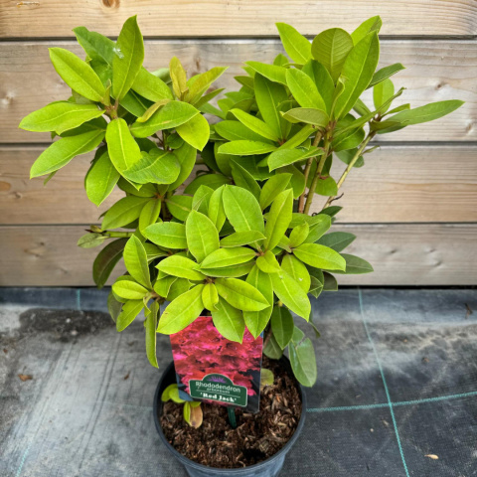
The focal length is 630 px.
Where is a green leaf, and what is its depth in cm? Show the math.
Location: (358, 73)
Opposite edges: (338, 117), (375, 33)
Apparent span = sqrt((375 - 338)^2 + (117 - 33)^2) = 92 px
True span ≈ 10.7 cm
Depth = focal length * true span / apparent span = 630 * 10.7 / 92 = 73.3 cm
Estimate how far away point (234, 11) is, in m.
1.068
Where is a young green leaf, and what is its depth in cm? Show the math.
Location: (127, 58)
Opposite edges: (118, 101), (135, 16)
Apparent span = sqrt((135 - 118)^2 + (101 - 16)^2) = 87 px
True span ≈ 10.1 cm
Depth = focal length * true span / apparent span = 630 * 10.1 / 87 = 73.1 cm
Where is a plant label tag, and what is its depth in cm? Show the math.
Location: (218, 366)
Opposite edges: (171, 335), (259, 394)
Apparent span = sqrt((259 - 171)^2 + (394 - 335)^2) = 106 px
True span ≈ 15.3 cm
Depth = focal length * true span / apparent span = 630 * 15.3 / 106 = 90.9 cm
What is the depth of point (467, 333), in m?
1.376
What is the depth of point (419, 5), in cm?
106.5
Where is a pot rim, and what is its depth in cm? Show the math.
Location: (225, 469)
Opposite edges: (157, 427), (292, 443)
Apparent span = sqrt((292 - 157)^2 + (443 - 427)^2) = 136 px
True span ≈ 20.9 cm
Depth = focal length * true span / apparent span = 630 * 20.9 / 136 = 96.8 cm
